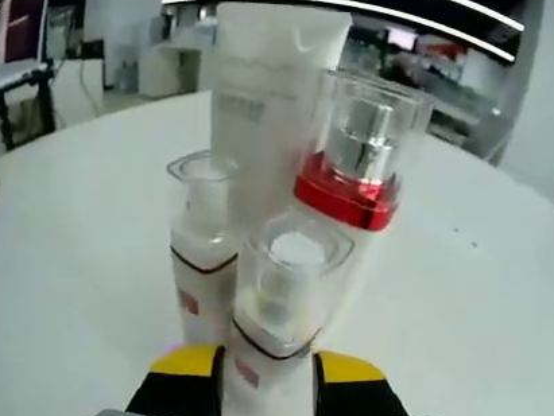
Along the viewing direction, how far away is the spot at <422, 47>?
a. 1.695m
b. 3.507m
b
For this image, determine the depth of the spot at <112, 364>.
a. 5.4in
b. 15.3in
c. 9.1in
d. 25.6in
a
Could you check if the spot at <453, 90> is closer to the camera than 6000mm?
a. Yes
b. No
a
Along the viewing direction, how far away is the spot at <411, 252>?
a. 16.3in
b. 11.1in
b
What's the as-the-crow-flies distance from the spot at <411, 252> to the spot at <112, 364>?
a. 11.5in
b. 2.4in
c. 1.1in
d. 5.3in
a
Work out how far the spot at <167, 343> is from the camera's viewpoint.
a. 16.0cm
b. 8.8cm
a
